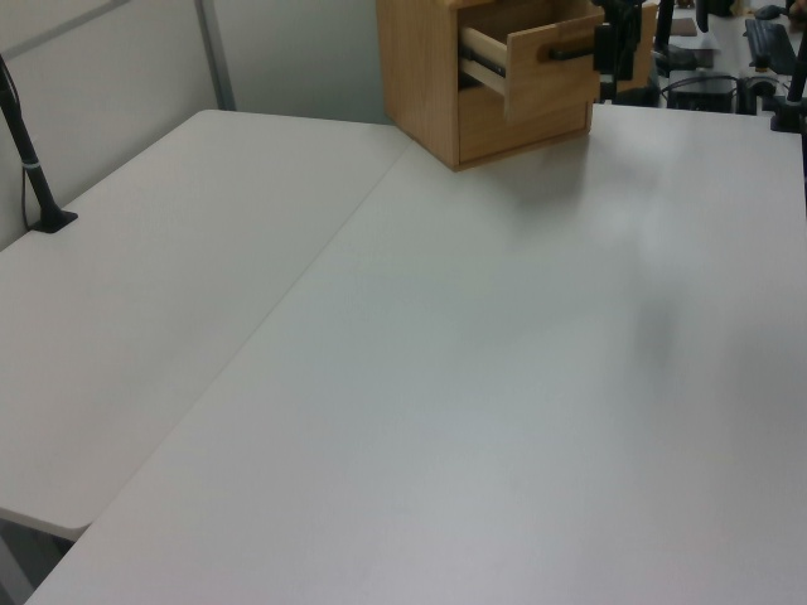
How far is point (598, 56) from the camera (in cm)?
99.8
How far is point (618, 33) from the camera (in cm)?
100.1
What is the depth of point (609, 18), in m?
0.994
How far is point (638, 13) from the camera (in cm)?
106.4
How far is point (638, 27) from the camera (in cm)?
107.5
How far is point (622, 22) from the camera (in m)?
1.001
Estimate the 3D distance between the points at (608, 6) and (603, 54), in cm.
6.0
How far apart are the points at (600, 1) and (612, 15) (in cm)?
2.3
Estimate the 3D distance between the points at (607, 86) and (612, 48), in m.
0.058
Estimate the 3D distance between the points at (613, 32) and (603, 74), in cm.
6.3
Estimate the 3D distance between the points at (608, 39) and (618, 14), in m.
0.040
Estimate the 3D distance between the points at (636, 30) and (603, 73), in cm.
9.0
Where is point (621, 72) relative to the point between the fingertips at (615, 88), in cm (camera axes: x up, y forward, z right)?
3.0, 2.5, 1.4
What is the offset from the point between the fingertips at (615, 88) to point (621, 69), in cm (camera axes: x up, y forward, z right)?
3.4, 2.3, 1.4
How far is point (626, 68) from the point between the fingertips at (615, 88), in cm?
4.4
